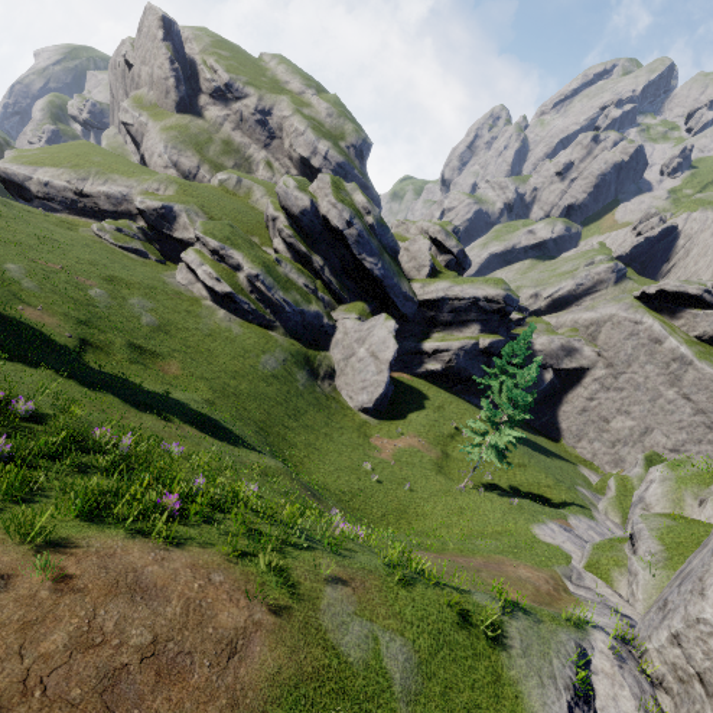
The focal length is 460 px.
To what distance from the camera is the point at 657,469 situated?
26.7 m

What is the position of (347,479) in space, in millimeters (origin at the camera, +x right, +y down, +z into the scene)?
(-575, 8204, 30585)

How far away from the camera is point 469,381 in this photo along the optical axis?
5479cm

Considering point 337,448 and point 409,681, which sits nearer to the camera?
point 409,681

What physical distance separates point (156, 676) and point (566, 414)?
56519 mm

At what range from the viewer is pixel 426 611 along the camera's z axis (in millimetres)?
11079

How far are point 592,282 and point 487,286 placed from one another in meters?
26.6

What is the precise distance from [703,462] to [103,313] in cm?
3855

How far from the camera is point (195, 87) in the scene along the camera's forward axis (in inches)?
2712

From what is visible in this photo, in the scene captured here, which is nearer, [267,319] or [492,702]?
[492,702]

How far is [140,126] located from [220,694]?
244 ft

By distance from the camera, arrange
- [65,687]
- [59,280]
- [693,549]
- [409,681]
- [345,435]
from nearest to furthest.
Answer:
[65,687] → [409,681] → [693,549] → [59,280] → [345,435]

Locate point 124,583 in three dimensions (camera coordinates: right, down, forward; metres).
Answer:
(-4.03, 3.98, 8.20)

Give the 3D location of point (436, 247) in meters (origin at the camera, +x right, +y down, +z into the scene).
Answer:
(10.03, -13.51, 57.16)

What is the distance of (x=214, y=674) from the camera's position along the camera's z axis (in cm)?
756

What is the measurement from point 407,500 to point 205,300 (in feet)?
78.7

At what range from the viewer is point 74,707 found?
6.36m

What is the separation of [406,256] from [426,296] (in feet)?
21.8

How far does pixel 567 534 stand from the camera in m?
25.9

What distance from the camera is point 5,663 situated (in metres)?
6.46

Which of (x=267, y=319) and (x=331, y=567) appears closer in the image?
(x=331, y=567)

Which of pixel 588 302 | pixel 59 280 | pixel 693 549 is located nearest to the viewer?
pixel 693 549

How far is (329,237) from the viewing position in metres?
46.7
